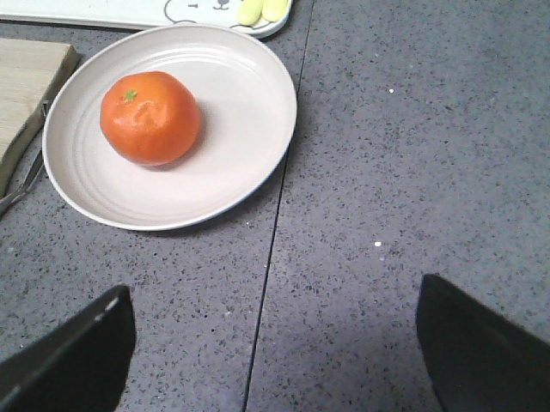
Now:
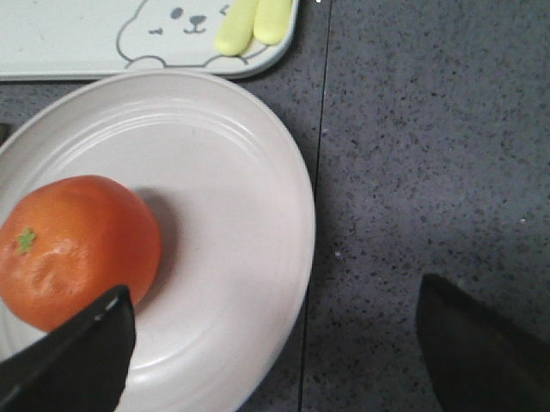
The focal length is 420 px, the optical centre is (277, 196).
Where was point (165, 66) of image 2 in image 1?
[200, 27]
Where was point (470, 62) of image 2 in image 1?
[394, 45]
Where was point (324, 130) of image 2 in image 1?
[303, 75]
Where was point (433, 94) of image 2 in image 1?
[371, 61]
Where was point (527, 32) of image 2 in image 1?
[428, 32]
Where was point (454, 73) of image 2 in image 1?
[384, 50]
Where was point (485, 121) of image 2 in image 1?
[398, 77]
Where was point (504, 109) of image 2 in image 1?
[409, 72]
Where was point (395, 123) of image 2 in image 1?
[347, 75]
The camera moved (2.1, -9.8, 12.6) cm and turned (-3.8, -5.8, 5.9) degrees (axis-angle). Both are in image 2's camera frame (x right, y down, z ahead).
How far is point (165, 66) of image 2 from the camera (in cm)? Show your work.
Match in image 1: (200, 27)
Lens distortion: small
Without the rotation = (200, 27) rotated by (3.8, 5.8, -5.9) degrees = (223, 4)
Parallax in y = 4 - 66 = -62 px
Pixels from centre = 4 - 196 = -192 px
Depth = (focal length · move down - pixels from centre · move ahead) / parallax = (420 · (-9.8) - (-192) · 12.6) / (-62) = (-4116 - (-2419.2)) / (-62) = -1696.8 / (-62) = 27.4 cm
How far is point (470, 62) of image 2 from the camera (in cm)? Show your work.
Match in image 1: (394, 45)
Lens distortion: small
Without the rotation = (394, 45) rotated by (3.8, 5.8, -5.9) degrees = (426, -7)
Parallax in y = -7 - 62 = -69 px
Pixels from centre = -7 - 196 = -203 px
Depth = (focal length · move down - pixels from centre · move ahead) / parallax = (420 · (-9.8) - (-203) · 12.6) / (-69) = (-4116 - (-2557.8)) / (-69) = -1558.2 / (-69) = 22.6 cm
